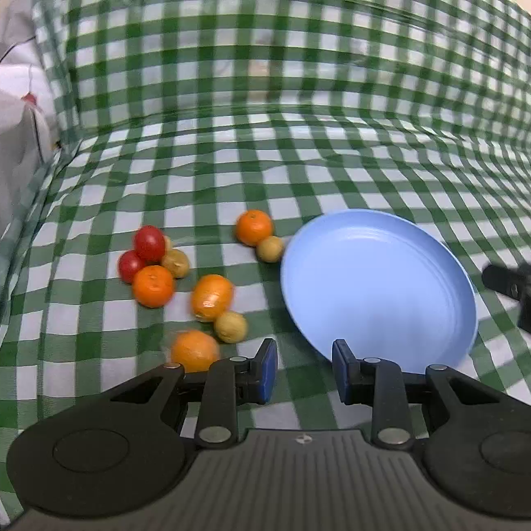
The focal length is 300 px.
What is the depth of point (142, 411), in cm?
6.2
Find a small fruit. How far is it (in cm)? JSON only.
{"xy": [270, 248], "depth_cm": 29.9}
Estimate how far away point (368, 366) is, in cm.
10.3
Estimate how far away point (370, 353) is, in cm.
25.5
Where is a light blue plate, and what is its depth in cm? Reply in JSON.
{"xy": [380, 286], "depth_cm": 30.4}
